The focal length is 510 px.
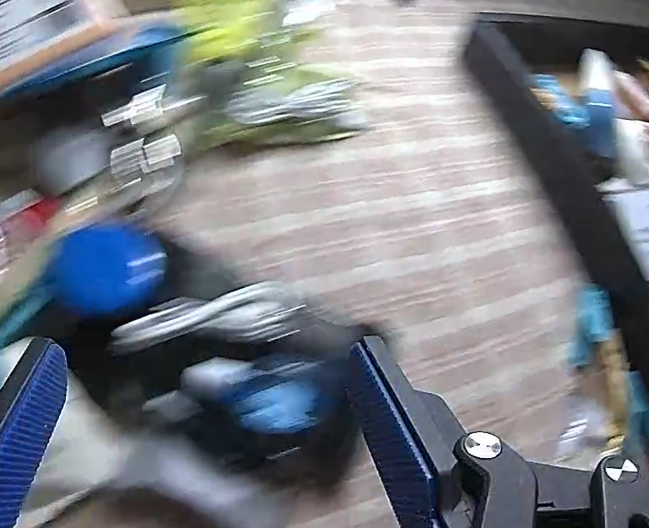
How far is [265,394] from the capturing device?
218 mm

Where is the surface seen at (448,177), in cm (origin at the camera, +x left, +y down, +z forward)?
(-8.2, -5.4, 32.4)

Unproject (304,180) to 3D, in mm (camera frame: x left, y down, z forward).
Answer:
(11, -47, 289)

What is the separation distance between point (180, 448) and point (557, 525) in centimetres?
17.5

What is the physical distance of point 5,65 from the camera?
0.232 m

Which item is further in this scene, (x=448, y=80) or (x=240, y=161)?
(x=448, y=80)

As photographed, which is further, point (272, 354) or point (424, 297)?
point (424, 297)

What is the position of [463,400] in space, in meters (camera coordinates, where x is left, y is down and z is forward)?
(-0.075, 0.072, 0.258)

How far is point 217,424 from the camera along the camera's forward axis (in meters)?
0.212

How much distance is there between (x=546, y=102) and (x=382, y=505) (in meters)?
0.271

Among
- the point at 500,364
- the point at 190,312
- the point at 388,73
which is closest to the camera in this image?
the point at 190,312

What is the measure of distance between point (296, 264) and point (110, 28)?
18.0 cm

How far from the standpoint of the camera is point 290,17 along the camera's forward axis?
35.0 centimetres

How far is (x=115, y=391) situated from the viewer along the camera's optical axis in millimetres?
209

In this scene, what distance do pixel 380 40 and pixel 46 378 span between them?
1.179 ft

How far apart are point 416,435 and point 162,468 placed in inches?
6.00

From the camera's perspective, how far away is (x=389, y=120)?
0.333 m

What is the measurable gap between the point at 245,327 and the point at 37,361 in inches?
5.37

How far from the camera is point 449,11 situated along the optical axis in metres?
0.424

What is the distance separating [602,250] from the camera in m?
0.301

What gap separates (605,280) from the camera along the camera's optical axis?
0.996ft

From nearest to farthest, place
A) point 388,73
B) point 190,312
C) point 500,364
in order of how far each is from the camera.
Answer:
point 190,312
point 500,364
point 388,73

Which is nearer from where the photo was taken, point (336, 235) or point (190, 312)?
point (190, 312)
